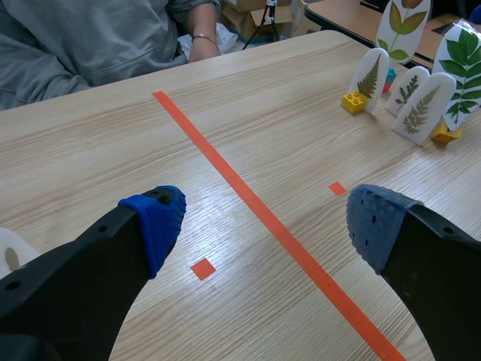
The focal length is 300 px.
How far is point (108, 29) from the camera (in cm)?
63.6
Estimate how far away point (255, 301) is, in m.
0.30
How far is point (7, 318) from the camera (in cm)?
5.6
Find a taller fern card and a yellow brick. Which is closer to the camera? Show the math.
Taller fern card: at (458, 56), depth ≈ 42.4 cm
Yellow brick: at (353, 101), depth ≈ 52.8 cm
Comparison: 42.4 < 52.8
Closer: taller fern card
